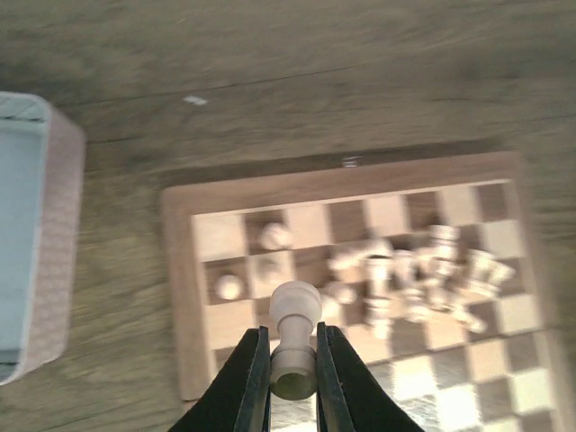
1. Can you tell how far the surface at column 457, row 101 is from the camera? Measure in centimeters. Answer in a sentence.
From the viewpoint of this photo, the surface at column 457, row 101 is 31.6 cm away.
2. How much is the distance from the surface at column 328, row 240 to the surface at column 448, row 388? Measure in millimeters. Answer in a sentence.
Between the surface at column 328, row 240 and the surface at column 448, row 388, the distance is 141 mm.
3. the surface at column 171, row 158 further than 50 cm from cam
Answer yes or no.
no
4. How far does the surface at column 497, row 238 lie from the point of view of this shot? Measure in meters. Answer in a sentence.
The camera sees the surface at column 497, row 238 at a depth of 0.278 m.
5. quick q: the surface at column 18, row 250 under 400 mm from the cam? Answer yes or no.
yes
